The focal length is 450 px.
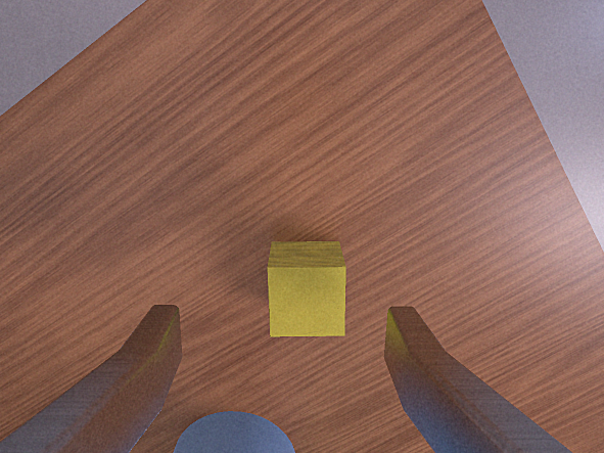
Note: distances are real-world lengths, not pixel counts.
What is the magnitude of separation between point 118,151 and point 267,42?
0.082 meters

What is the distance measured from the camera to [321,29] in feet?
0.621

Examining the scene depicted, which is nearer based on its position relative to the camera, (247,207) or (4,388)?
(247,207)

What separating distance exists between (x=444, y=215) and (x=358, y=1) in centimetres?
10.0

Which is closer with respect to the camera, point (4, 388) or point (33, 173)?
point (33, 173)

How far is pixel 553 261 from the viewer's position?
8.72 inches

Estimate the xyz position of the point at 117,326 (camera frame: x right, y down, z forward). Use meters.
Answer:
(-0.095, 0.051, 0.230)

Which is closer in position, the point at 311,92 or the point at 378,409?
the point at 311,92

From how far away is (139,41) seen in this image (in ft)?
0.623

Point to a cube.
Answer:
[307,288]

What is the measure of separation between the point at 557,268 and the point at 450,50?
0.382 ft

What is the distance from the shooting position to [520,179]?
0.686 feet

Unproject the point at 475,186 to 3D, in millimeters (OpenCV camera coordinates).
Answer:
(80, -18, 210)

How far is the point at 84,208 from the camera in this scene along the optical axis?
0.693 feet

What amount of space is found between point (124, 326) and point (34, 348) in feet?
0.165

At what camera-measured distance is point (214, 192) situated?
210mm

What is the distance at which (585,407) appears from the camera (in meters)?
0.247

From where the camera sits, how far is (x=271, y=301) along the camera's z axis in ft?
0.625
